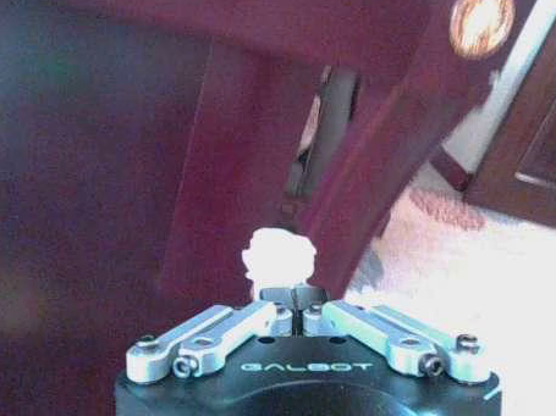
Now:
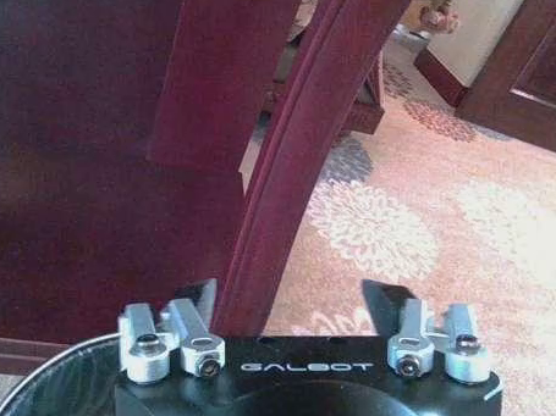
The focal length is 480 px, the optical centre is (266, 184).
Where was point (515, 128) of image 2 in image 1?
[524, 210]
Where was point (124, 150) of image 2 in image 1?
[135, 285]
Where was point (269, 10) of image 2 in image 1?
[270, 151]
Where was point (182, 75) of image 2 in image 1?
[190, 213]
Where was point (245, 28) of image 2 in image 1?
[248, 169]
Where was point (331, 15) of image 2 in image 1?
[326, 208]
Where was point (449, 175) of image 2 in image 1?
[461, 270]
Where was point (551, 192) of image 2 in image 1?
out of view
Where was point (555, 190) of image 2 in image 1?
out of view
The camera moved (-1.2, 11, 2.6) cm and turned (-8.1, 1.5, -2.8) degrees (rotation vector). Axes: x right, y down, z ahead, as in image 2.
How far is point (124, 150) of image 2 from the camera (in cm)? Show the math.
In image 1: (135, 285)
Lens distortion: small
With the camera's turn undone = (135, 285) rotated by (8.1, -1.5, 2.8) degrees = (121, 210)
Parallax in y = 210 - 150 = 60 px
Pixels from centre = 210 - 184 = 26 px
Depth = (focal length * move down - pixels from centre * move ahead) / parallax = (480 * 11 - 26 * 2.6) / 60 = (5280 - 67.6) / 60 = 5212.4 / 60 = 86.9 cm
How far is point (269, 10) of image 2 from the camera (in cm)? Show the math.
In image 1: (270, 151)
Lens distortion: small
With the camera's turn undone = (270, 151) rotated by (8.1, -1.5, 2.8) degrees = (261, 82)
Parallax in y = 82 - 10 = 72 px
Pixels from centre = 82 - 184 = -102 px
Depth = (focal length * move down - pixels from centre * move ahead) / parallax = (480 * 11 - (-102) * 2.6) / 72 = (5280 - (-265.2)) / 72 = 5545.2 / 72 = 77.0 cm
